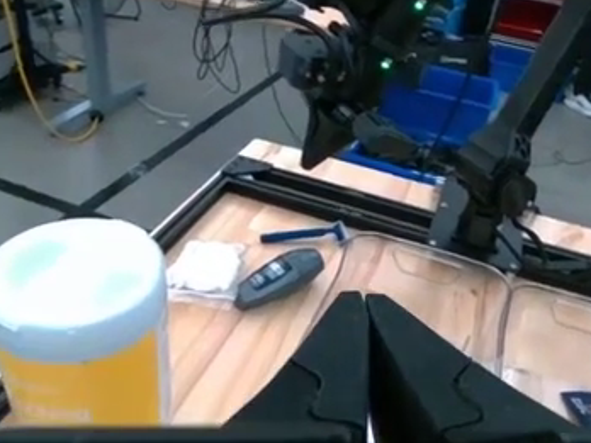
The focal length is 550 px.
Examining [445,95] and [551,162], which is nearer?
[445,95]

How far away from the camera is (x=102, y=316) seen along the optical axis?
0.309m

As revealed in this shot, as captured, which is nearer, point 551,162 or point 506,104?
point 506,104

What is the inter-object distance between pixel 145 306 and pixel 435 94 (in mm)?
2335

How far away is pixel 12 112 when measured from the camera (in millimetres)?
2841

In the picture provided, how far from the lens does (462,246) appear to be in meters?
0.743

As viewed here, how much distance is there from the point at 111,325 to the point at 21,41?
288.9 cm

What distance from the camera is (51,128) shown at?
273.1cm

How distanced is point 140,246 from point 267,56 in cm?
370.0

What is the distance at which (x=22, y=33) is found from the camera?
9.002ft

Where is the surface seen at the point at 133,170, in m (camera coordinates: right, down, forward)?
(-0.733, -0.230, 2.523)

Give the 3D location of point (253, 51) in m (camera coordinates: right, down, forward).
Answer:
(-0.290, -1.199, 3.905)

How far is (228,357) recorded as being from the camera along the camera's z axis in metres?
0.562

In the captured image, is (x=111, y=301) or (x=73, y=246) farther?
(x=73, y=246)

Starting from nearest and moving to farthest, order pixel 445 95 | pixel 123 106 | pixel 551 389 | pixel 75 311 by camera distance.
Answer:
pixel 75 311, pixel 551 389, pixel 445 95, pixel 123 106

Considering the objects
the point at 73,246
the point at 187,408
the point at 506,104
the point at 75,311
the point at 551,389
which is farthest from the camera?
the point at 506,104

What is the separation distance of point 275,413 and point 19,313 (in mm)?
285

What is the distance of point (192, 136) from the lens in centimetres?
285.9

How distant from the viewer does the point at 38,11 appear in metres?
2.882

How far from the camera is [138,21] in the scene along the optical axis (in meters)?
4.283

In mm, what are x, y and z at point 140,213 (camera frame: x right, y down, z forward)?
(-630, -34, 2261)

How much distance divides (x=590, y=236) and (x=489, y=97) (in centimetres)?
208.0

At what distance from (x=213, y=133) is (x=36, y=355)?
2.688 metres
